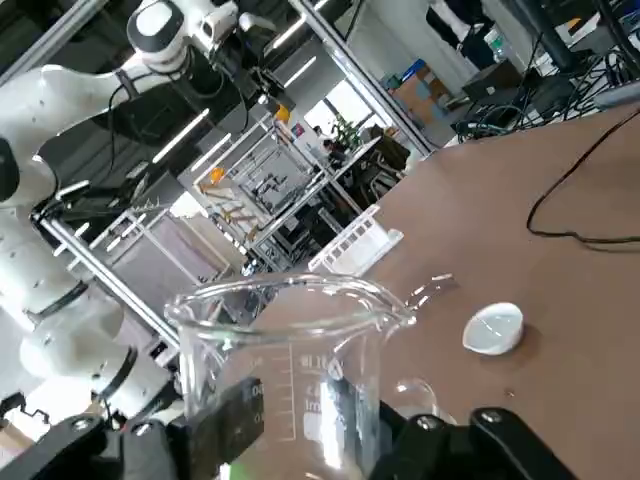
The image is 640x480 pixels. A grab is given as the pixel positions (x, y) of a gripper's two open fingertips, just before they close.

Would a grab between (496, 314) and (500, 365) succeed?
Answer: Yes

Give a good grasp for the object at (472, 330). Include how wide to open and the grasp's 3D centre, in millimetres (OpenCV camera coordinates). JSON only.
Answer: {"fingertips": [[467, 362], [535, 312]], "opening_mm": 88, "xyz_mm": [192, 103, 414]}

